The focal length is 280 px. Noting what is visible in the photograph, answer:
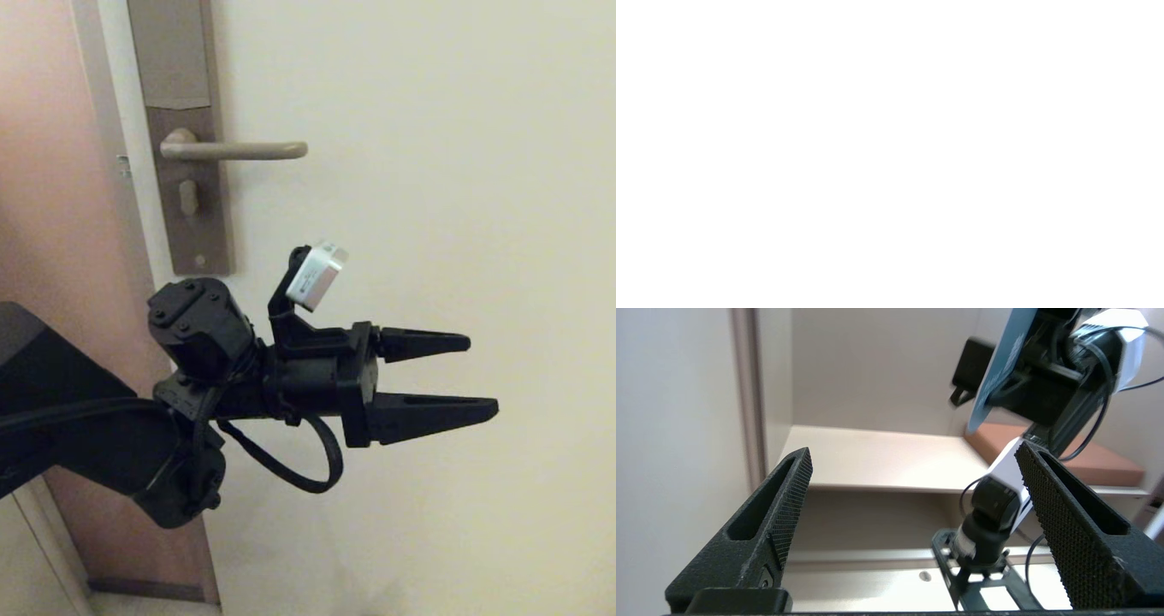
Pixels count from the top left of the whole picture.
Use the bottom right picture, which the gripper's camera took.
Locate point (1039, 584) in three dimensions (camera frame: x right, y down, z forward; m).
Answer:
(0.609, 0.490, 1.124)

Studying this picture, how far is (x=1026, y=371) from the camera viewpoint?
259 mm

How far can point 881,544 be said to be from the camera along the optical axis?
3.676ft

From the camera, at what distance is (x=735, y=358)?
586 millimetres

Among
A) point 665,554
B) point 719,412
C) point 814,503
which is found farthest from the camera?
point 814,503

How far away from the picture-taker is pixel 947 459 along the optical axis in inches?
44.64

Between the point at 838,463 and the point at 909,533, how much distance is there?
0.468m

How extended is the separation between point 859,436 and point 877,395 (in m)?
0.190

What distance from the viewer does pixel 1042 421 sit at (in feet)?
0.892

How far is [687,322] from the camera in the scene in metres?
0.390

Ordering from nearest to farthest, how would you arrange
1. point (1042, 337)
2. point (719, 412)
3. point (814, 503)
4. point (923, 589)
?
point (1042, 337) < point (719, 412) < point (923, 589) < point (814, 503)

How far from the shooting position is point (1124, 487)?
1173 mm

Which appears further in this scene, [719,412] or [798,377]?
[798,377]

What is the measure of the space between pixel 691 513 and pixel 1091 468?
4.281 feet

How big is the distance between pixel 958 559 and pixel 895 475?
0.474m

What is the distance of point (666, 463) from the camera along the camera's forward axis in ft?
1.122

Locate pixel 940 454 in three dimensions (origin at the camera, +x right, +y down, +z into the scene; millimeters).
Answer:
(208, -40, 1160)

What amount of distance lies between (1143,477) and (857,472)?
1.203 metres

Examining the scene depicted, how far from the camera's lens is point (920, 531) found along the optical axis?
1241 millimetres

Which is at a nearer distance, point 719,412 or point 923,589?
point 719,412

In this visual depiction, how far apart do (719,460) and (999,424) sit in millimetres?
1230

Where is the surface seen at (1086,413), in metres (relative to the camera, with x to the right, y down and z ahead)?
(0.321, -0.082, 0.452)

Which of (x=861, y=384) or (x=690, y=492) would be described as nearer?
(x=690, y=492)
